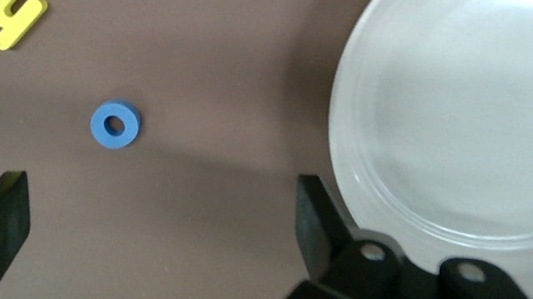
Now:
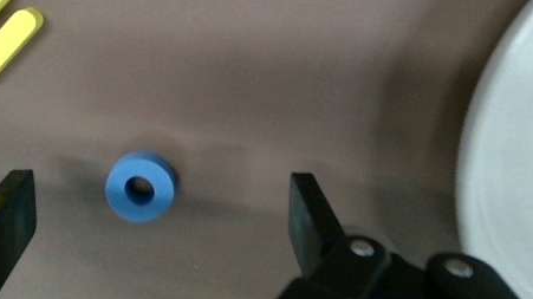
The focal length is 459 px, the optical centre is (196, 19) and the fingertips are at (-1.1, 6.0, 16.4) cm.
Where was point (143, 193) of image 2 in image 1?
[116, 128]
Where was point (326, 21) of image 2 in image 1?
[245, 11]
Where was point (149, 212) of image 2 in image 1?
[120, 141]
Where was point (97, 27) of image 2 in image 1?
[85, 11]
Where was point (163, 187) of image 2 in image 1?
[131, 124]
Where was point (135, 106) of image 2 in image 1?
[112, 67]
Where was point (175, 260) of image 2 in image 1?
[140, 178]
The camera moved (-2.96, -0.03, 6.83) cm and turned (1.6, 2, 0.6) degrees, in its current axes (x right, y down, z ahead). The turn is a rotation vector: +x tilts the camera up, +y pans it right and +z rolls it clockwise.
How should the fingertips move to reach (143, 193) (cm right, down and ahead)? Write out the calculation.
Match in image 1: (116, 128)
Lens distortion: small
Without the rotation = (116, 128) rotated by (-1.6, -2, -0.6) degrees = (100, 143)
Parallax in y = 143 - 193 = -50 px
Pixels from centre = 143 - 19 = 124 px
Depth = (focal length * move down - pixels from centre * move ahead) / parallax = (459 * (-0.03) - 124 * 6.83) / (-50) = (-13.77 - 846.92) / (-50) = -860.69 / (-50) = 17.2 cm
Right of the camera = (x - centre x) * depth / focal length = (143 - 196) * 17.2 / 459 = -2.0 cm
Down from the camera = (y - centre y) * depth / focal length = (193 - 19) * 17.2 / 459 = 6.5 cm
Offset = (right, down, depth) - fingertips = (-2.0, 6.5, 17.2) - (-1.1, 6.0, 16.4) = (-0.9, 0.5, 0.8) cm
Is that point where the fingertips would close? maybe
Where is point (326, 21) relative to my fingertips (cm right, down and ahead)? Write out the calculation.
Match in image 1: (245, 11)
Lens distortion: small
Without the rotation = (245, 11) rotated by (-1.6, -2, -0.6) degrees = (229, 23)
Parallax in x = 229 - 326 = -97 px
Pixels from centre = 229 - 196 = 33 px
Depth = (focal length * move right - pixels from centre * move ahead) / parallax = (459 * (-2.96) - 33 * 6.83) / (-97) = (-1358.64 - 225.39) / (-97) = -1584.03 / (-97) = 16.3 cm
Right of the camera = (x - centre x) * depth / focal length = (326 - 196) * 16.3 / 459 = 4.6 cm
Down from the camera = (y - centre y) * depth / focal length = (21 - 19) * 16.3 / 459 = 0.1 cm
Offset = (right, down, depth) - fingertips = (4.6, 0.1, 16.3) - (-1.1, 6.0, 16.4) = (5.7, -5.9, -0.1) cm
Is that point where the fingertips would close? no
